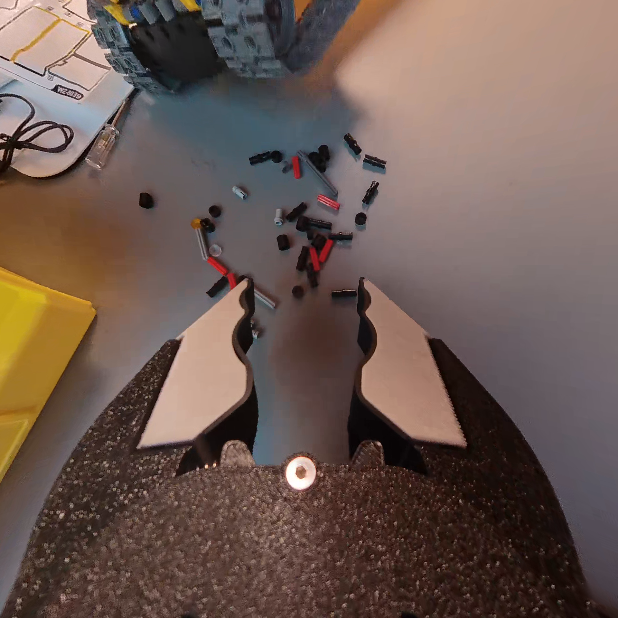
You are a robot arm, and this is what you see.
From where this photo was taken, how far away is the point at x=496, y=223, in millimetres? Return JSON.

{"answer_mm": 172}

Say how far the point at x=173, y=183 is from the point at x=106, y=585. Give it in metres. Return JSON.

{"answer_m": 0.213}

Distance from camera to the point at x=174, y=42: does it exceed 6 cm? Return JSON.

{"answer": true}

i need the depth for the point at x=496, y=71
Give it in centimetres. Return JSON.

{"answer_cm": 19.4}

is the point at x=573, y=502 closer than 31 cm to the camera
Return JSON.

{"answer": true}

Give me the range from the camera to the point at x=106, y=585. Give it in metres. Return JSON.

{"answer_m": 0.039}

